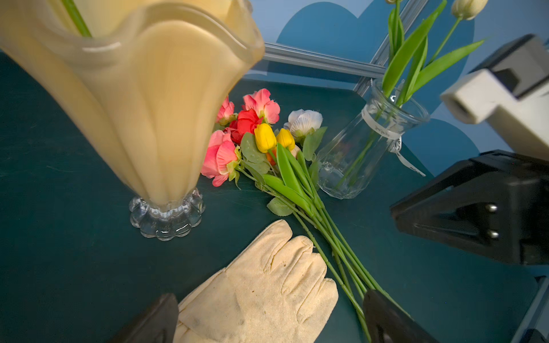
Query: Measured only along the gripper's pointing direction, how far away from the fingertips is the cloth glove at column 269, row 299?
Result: 8.8 cm
